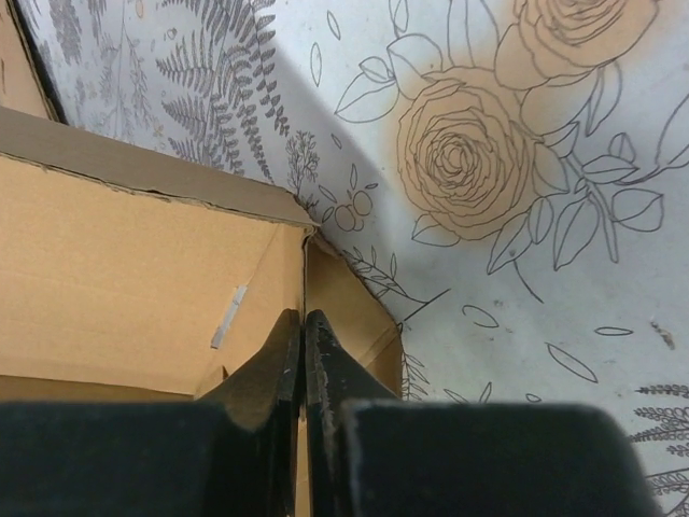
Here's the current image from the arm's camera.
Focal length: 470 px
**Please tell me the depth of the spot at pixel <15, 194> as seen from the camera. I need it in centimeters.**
It's roughly 14.7 cm from the lens.

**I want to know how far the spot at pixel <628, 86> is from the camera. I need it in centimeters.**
9.1 cm.

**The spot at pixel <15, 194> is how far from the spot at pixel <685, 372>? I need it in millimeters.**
~191 mm

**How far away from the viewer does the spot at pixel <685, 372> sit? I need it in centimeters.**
That's 9.8 cm.

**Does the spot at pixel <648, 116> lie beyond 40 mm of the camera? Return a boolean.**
true

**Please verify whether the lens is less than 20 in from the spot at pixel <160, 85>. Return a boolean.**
true

